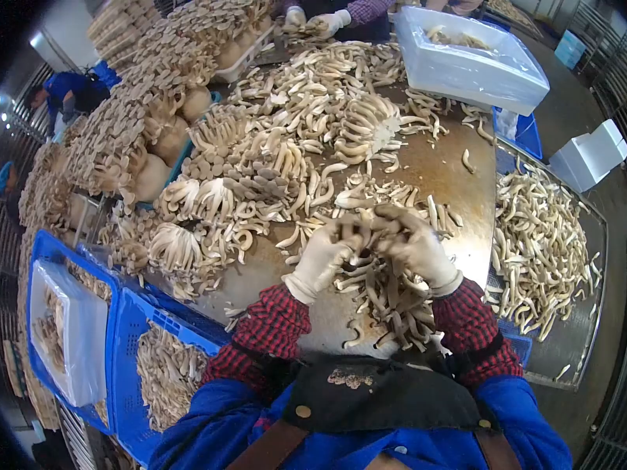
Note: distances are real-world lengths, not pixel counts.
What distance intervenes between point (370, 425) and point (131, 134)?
681 mm

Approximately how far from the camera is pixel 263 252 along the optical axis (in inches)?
22.66

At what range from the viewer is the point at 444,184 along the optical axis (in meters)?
0.544

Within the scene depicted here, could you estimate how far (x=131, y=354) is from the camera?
20.12 inches

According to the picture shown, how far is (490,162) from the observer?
540 mm

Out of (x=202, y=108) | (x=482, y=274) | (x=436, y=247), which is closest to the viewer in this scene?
(x=436, y=247)

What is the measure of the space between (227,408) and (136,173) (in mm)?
572

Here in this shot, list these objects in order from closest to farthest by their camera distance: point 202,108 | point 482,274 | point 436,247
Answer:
point 436,247 → point 482,274 → point 202,108

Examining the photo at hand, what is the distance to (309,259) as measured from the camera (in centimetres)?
35.6

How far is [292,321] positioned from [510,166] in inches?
36.20

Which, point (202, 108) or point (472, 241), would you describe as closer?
point (472, 241)

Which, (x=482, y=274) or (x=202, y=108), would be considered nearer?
(x=482, y=274)

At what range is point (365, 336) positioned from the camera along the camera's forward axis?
1.569 feet

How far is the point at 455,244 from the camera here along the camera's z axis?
49.4 cm

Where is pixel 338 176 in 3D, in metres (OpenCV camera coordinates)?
(0.062, -0.147, 0.594)

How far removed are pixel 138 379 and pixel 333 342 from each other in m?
0.649

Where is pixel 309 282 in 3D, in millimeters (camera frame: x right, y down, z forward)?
(-6, 70, 349)

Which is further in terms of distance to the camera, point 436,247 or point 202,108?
point 202,108

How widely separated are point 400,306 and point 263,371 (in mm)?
299

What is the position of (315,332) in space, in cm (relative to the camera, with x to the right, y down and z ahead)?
(0.3, 22.0, 51.6)

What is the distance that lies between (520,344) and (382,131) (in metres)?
1.184

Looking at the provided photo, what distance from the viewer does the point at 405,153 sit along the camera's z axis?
58.5cm

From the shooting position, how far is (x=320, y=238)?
367 mm
